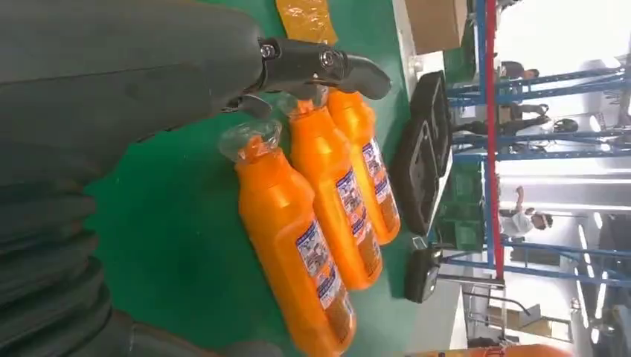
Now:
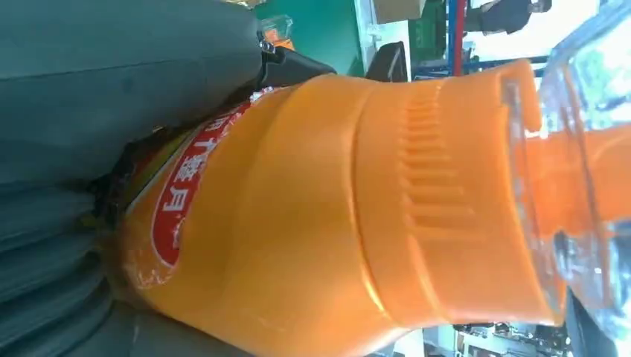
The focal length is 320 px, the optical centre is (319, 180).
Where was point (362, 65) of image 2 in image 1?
[407, 97]
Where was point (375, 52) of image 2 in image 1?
[416, 82]
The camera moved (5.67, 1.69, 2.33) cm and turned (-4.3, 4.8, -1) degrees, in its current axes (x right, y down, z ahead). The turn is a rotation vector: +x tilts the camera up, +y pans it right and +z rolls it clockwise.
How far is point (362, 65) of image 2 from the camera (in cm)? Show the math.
Match in image 1: (407, 97)
Lens distortion: small
With the camera's turn undone = (407, 97) rotated by (4.3, -4.8, 1) degrees = (382, 74)
Shift in x = 382 - 362 = 20 px
Pixels from centre = 382 - 319 = 63 px
Depth = (focal length * move right - pixels from centre * move ahead) / shift = (320 * 5.67 - 63 * 2.33) / 20 = (1814.4 - 146.79) / 20 = 1667.61 / 20 = 83.4 cm
